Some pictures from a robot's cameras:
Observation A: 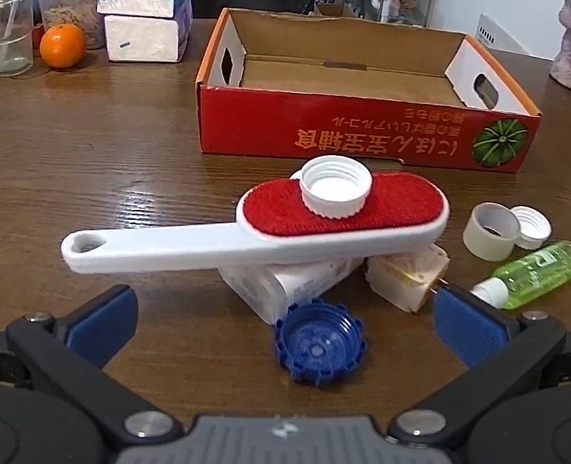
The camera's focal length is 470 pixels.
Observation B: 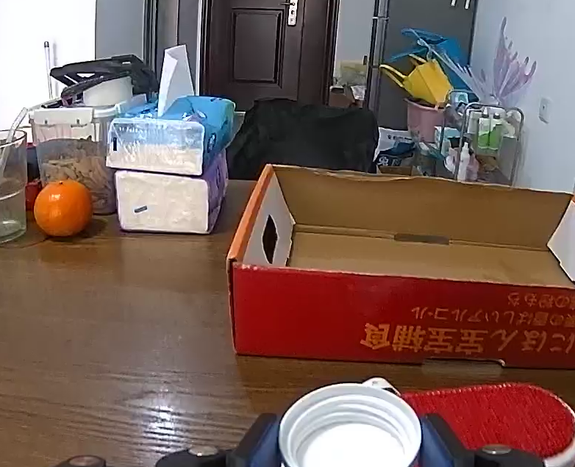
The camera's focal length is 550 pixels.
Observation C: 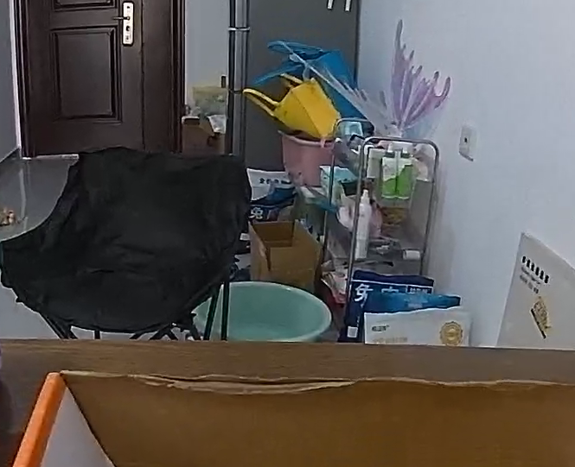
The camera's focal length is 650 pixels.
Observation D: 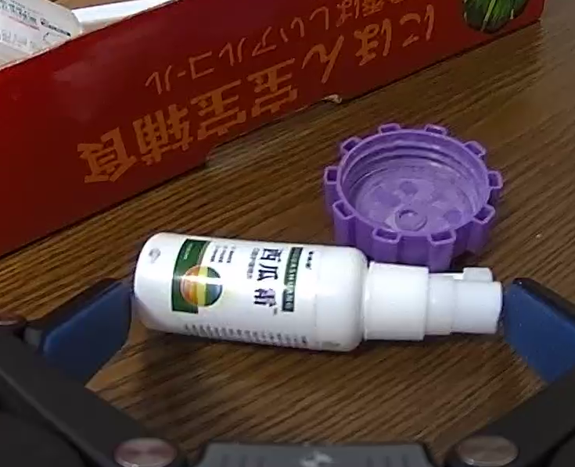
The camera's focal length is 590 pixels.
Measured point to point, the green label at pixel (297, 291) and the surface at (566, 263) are 91 mm apart.
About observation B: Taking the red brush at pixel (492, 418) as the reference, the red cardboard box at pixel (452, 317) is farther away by 135 mm.
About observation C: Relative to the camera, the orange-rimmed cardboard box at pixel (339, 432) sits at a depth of 323 mm.
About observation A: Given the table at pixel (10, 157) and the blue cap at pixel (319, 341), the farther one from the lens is the table.
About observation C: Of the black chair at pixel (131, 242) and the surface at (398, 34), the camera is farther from the surface at (398, 34).
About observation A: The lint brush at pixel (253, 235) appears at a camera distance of 263 mm.
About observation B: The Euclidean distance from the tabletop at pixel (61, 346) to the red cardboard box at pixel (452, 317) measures 278 mm.
